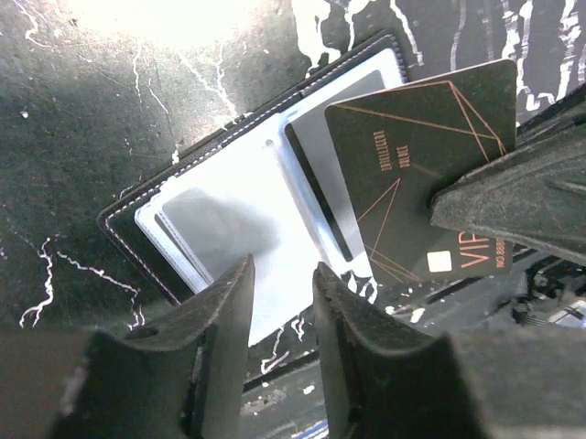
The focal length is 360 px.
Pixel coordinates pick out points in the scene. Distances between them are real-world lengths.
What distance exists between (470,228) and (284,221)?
0.260 ft

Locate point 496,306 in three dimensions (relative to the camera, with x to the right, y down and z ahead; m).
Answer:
(0.184, 0.074, 0.311)

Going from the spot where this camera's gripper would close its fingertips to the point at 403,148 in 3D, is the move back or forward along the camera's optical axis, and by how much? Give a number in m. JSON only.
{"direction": "back", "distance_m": 0.032}

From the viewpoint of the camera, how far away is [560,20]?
0.217 metres

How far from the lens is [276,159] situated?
0.508 ft

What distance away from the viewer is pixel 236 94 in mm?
149

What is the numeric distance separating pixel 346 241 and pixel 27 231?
0.463 ft

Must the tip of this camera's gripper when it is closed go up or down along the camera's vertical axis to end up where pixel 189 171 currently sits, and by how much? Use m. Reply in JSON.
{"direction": "up", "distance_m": 0.039}

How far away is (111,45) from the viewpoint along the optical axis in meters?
0.124

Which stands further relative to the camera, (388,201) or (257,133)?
(257,133)

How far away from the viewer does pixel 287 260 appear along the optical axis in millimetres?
176

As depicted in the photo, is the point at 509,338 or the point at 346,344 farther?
the point at 346,344

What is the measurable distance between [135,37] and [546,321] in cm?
39.2

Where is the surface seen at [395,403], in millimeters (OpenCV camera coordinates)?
(13, 23, 44)

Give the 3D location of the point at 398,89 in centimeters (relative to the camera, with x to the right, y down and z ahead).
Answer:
(3.4, -4.0, 10.7)

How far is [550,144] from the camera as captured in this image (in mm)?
100

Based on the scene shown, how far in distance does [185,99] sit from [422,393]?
0.135 meters

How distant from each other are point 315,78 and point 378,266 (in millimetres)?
88

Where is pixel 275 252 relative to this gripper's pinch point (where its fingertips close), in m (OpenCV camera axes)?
(-0.004, -0.004, 0.023)

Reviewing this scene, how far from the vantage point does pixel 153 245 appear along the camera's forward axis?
0.154 m

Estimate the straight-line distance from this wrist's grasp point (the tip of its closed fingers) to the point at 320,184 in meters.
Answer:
0.046

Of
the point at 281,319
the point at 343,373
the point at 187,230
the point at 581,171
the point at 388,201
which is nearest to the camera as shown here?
the point at 343,373

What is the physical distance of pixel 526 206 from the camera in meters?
0.109

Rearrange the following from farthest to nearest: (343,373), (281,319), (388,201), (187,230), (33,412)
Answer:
(281,319), (187,230), (388,201), (343,373), (33,412)

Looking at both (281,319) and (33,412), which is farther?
(281,319)

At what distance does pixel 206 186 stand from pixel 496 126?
105 mm

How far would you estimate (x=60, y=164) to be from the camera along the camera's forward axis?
130 millimetres
